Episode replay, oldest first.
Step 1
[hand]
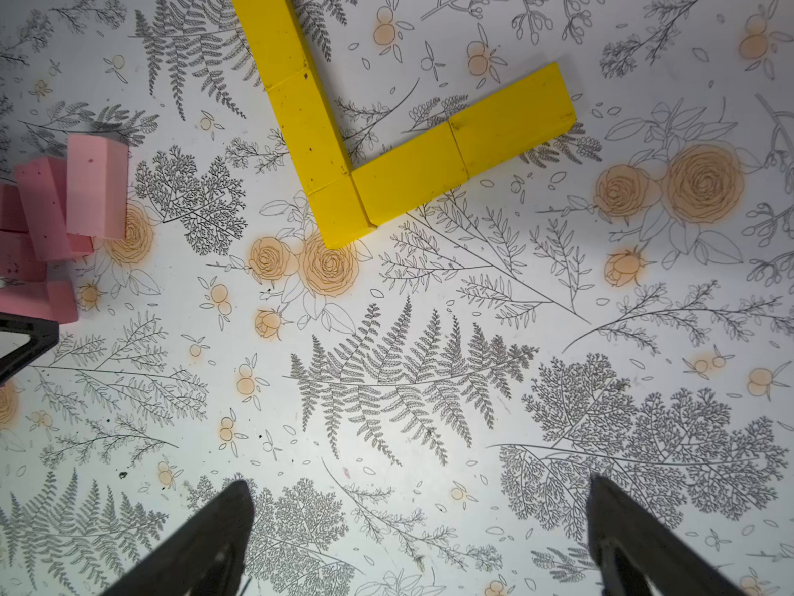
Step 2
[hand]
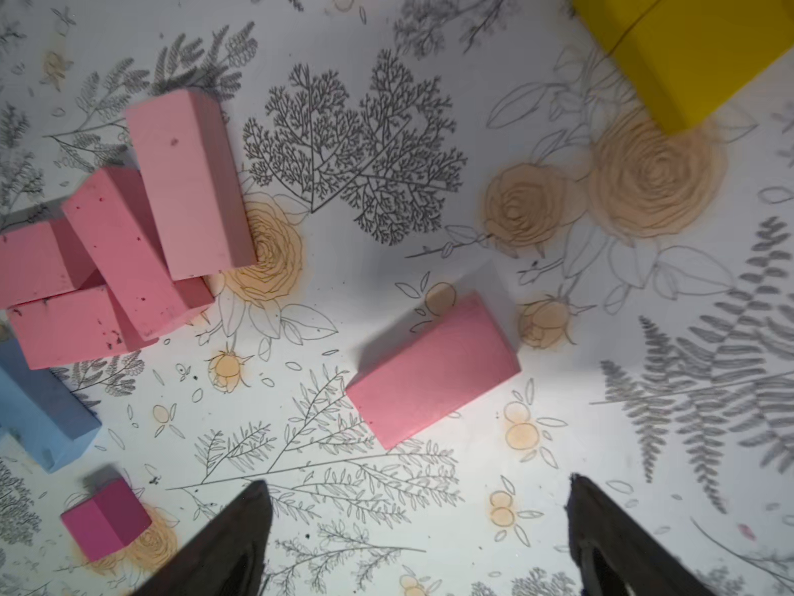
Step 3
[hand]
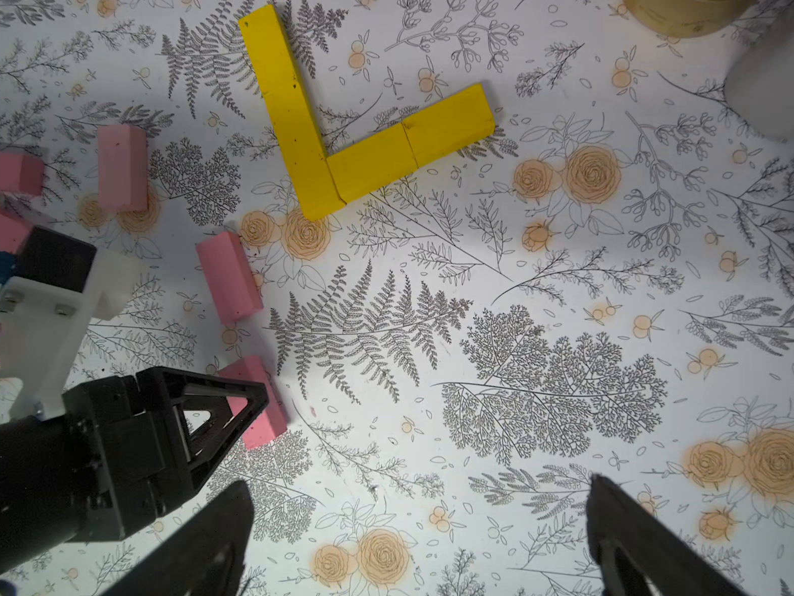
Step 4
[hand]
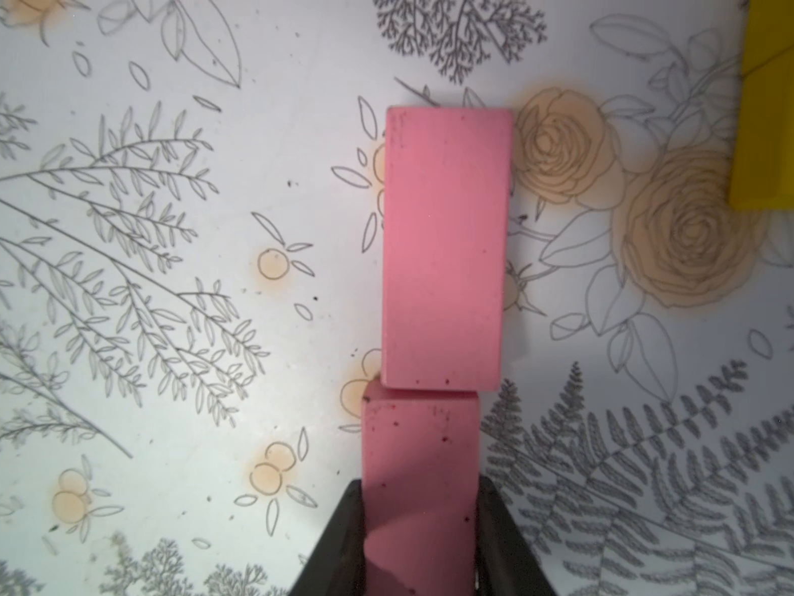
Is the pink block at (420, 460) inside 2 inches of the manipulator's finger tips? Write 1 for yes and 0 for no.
1
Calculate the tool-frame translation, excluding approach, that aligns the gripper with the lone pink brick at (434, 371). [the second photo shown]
0.2 inches right and 0.5 inches up.
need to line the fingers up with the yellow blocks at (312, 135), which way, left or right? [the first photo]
Left.
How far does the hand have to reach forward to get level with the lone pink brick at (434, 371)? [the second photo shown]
1.5 inches.
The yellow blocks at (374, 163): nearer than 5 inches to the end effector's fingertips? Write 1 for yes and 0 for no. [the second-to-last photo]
0
